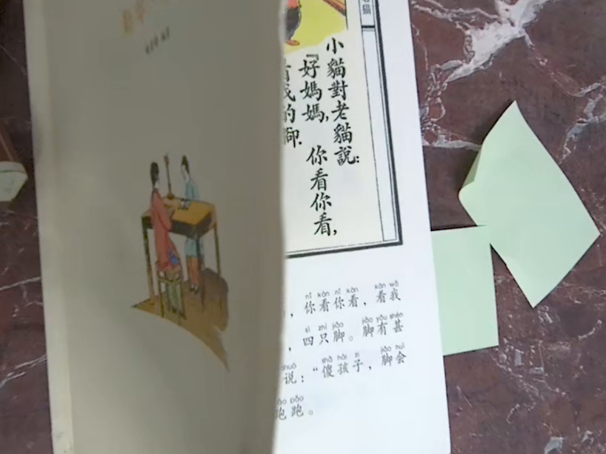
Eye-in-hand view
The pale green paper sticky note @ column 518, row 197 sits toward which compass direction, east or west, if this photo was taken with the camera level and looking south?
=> west
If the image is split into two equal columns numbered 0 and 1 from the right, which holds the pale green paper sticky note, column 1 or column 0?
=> column 0
